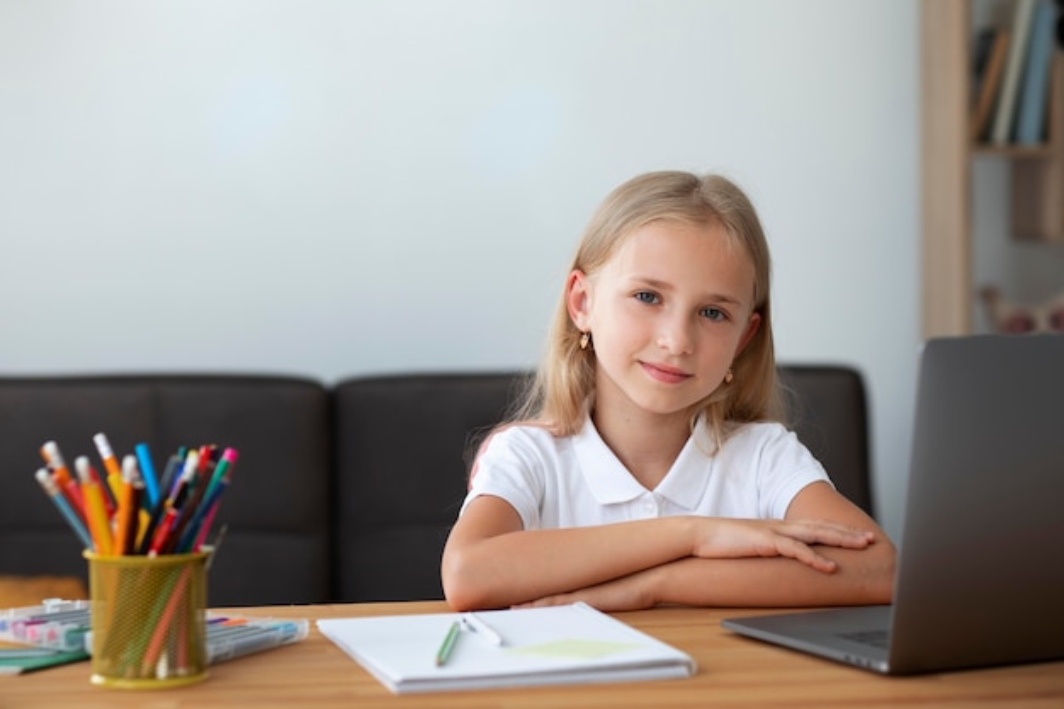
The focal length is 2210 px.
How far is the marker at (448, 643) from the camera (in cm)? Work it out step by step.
Edge pixels: (459, 620), (437, 667)
Actual size across the view ≈ 4.0 cm
Size in pixels = √((459 - 437)² + (667 - 620)²) = 52 px
Depth = focal length × actual size / size in pixels = 2210 × 4.0 / 52 = 170.0 cm
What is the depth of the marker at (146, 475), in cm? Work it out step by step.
Edge pixels: (140, 442), (156, 506)
Actual size across the view ≈ 4.8 cm
Size in pixels = √((156 - 140)² + (506 - 442)²) = 66 px
Depth = focal length × actual size / size in pixels = 2210 × 4.8 / 66 = 160.7 cm
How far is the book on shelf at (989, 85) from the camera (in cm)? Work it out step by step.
Edge pixels: (997, 28), (977, 142)
Actual size across the view ≈ 19.0 cm
Size in pixels = √((997 - 977)² + (142 - 28)²) = 116 px
Depth = focal length × actual size / size in pixels = 2210 × 19.0 / 116 = 362.0 cm
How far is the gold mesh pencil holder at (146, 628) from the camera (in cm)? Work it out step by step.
Edge pixels: (146, 556), (146, 688)
Actual size across the view ≈ 9.5 cm
Size in pixels = 688 - 556 = 132 px
Depth = focal length × actual size / size in pixels = 2210 × 9.5 / 132 = 159.1 cm
